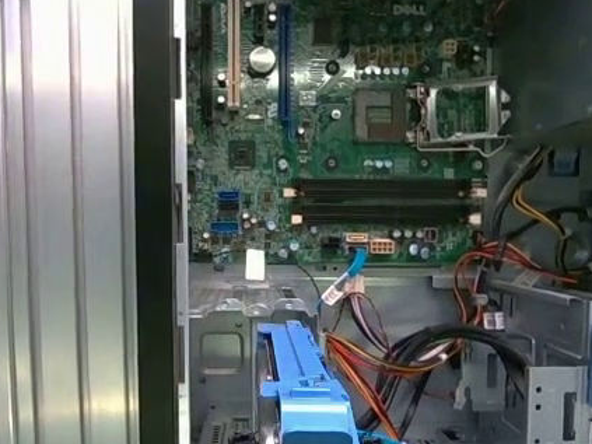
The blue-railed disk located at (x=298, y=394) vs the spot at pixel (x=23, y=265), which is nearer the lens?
blue-railed disk located at (x=298, y=394)
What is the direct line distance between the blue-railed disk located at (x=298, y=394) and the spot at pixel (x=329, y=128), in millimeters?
327
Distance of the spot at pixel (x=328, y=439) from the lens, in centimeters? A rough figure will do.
13
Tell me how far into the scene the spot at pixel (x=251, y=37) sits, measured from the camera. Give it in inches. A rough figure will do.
18
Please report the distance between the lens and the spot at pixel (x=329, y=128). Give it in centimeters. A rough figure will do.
45
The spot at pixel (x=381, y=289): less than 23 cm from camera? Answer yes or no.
no
